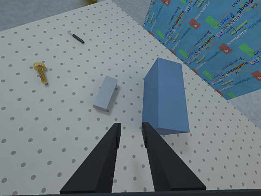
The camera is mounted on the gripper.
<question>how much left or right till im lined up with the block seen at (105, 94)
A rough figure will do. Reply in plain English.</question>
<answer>It's 51 mm left.</answer>
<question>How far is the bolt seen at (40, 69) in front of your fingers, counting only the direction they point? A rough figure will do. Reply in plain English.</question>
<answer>106 mm ahead.</answer>
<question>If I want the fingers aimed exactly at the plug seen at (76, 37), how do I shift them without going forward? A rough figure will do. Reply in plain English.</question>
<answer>Needs 136 mm left and 153 mm up to point at the plug seen at (76, 37).</answer>
